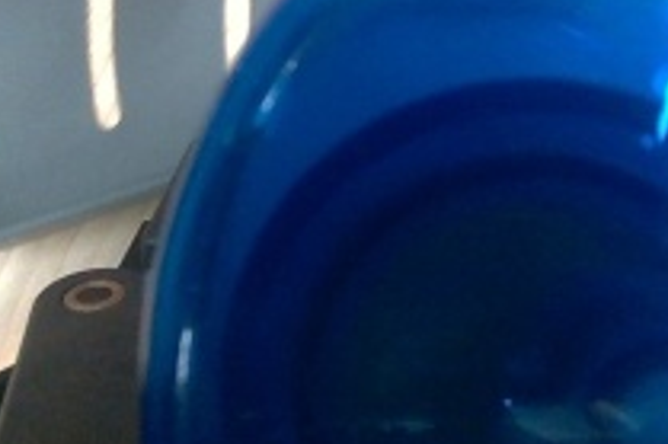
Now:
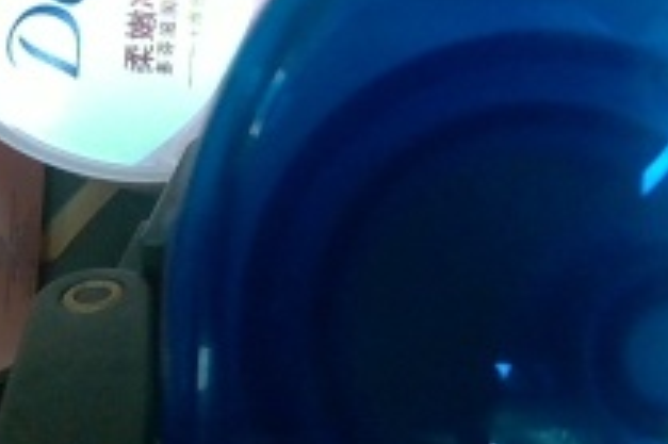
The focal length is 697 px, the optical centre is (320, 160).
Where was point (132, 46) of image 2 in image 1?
out of view
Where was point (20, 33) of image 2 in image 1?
out of view
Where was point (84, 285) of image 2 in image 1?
on the gripper
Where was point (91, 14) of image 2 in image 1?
out of view
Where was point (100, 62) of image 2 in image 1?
out of view
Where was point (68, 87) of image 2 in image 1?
out of view
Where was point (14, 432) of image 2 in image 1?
on the gripper
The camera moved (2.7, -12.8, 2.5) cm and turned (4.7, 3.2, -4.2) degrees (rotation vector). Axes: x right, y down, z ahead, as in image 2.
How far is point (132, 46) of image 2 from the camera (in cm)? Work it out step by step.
Match in image 1: out of view, so can't triangulate
Estimated depth ≈ 12.5 cm
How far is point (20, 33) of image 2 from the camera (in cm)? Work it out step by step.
Match in image 1: out of view, so can't triangulate
Estimated depth ≈ 12.4 cm
